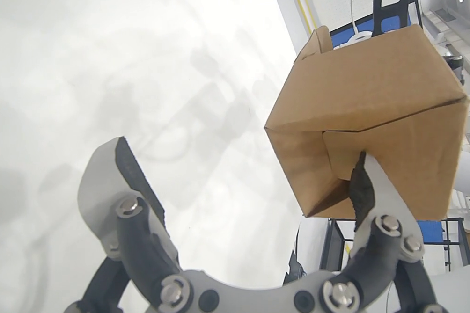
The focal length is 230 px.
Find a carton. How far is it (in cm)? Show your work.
Position in the image: (370, 98)
Edges: (267, 118), (465, 123)
Apparent size = √((465 − 267)² + (123 − 118)²) = 198 px
True size ≈ 8.4 cm
Distance from the camera = focal length × true size / apparent size = 230 × 8.4 / 198 = 9.8 cm
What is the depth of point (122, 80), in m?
0.227
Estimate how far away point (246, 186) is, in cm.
37.9
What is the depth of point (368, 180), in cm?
10.1
